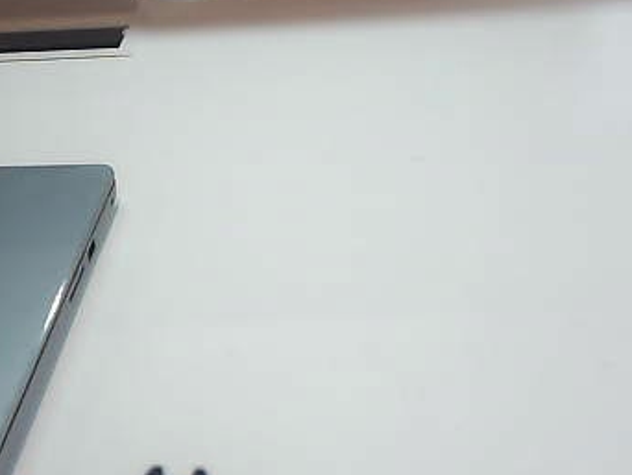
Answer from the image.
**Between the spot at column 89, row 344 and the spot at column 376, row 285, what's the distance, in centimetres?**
12.8

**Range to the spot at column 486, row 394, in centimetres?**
32.5

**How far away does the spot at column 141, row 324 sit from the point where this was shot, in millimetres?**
362

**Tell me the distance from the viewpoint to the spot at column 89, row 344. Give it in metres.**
0.352

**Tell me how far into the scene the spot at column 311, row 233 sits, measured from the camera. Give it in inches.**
16.5

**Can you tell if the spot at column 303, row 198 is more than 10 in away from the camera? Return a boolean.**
true

